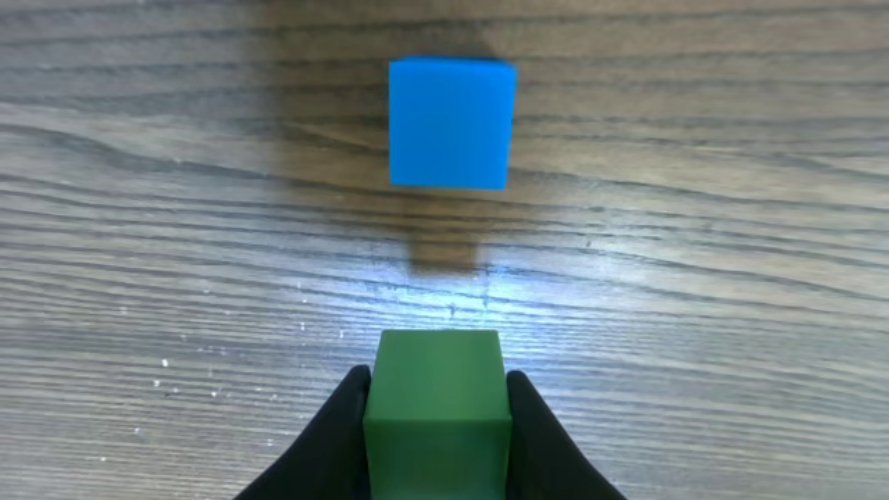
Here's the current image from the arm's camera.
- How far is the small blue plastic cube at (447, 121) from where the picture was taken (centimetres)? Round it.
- The small blue plastic cube at (447, 121) sits about 10 centimetres away.
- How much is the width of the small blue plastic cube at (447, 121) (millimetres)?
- Just about 26 millimetres.
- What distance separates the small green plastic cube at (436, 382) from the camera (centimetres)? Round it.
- I'd estimate 8 centimetres.
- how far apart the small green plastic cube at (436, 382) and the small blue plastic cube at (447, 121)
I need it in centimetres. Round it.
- roughly 5 centimetres
